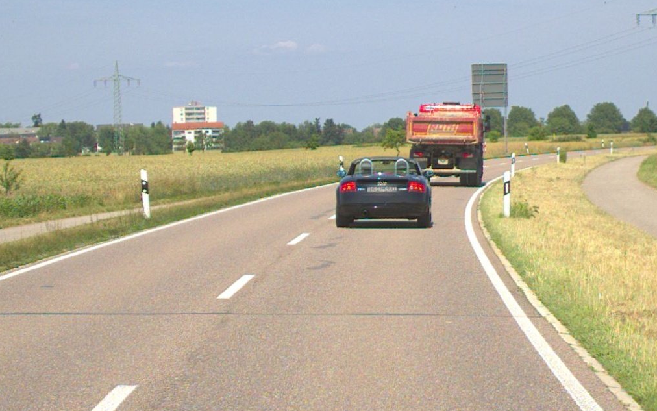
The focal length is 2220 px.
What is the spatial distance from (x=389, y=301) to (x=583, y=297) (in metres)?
1.90

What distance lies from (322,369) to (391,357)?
94cm

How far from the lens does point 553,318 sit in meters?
20.1

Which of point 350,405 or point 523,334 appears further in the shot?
point 523,334

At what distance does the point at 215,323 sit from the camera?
19122 mm

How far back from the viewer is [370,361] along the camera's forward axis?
15728 mm

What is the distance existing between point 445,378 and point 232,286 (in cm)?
949

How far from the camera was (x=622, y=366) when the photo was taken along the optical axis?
15694mm

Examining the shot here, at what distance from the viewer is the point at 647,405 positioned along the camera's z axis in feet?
44.1

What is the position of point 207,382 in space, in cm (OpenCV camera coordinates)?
(-78, 113, 1428)

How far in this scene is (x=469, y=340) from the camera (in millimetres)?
17486

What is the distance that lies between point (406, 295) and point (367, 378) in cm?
805

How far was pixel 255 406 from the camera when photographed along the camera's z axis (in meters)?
13.0

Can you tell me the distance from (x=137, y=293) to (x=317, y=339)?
552cm

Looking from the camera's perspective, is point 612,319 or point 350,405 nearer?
point 350,405

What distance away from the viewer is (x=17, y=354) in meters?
16.2

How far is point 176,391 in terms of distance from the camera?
1385cm

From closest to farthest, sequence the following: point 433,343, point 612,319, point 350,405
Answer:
point 350,405
point 433,343
point 612,319

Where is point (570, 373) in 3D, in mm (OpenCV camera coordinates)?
(1653, 1134, 15168)

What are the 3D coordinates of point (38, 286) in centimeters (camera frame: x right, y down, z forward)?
(-312, 86, 2407)

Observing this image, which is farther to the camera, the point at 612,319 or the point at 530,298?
the point at 530,298

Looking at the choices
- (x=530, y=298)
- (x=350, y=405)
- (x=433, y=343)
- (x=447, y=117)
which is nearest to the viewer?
(x=350, y=405)

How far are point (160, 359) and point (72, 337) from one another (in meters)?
1.95
